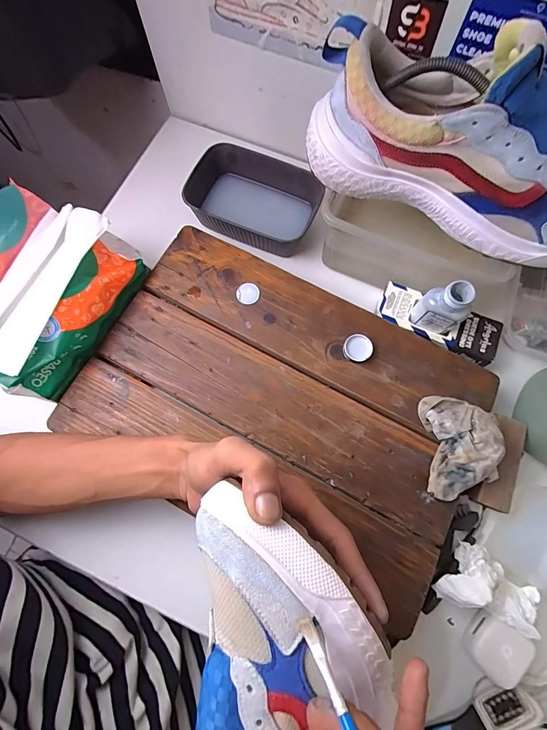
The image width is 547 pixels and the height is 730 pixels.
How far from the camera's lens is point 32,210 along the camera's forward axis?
0.363 metres

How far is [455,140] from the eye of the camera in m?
0.272

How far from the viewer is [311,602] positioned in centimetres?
18.2

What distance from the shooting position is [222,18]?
1.310ft

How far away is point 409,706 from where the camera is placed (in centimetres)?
17.6

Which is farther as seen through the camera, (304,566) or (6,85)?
(6,85)

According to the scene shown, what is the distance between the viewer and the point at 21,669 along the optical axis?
0.284 meters

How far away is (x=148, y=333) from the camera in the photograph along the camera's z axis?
38.9 centimetres

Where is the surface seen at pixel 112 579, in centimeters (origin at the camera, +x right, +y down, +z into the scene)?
(-17.0, 22.6, 35.7)

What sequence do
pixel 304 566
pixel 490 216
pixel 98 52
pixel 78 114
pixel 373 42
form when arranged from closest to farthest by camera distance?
1. pixel 304 566
2. pixel 373 42
3. pixel 490 216
4. pixel 98 52
5. pixel 78 114

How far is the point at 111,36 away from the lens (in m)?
0.439

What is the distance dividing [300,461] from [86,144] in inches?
32.67

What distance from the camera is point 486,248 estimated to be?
329 mm

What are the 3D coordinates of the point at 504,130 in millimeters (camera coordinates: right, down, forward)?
(173, -176, 253)

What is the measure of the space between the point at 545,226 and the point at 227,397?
33.8cm

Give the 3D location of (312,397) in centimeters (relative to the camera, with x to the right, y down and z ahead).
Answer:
(4.3, 3.6, 36.7)

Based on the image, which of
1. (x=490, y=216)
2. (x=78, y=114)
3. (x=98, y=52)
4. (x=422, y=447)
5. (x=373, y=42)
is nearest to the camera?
(x=373, y=42)

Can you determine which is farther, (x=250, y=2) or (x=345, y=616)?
(x=250, y=2)

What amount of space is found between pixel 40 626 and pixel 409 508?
0.358 meters

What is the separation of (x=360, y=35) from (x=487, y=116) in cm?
11.5

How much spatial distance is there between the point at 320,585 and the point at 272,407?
196 mm

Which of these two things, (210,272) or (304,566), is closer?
(304,566)

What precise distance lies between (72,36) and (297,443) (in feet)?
2.042
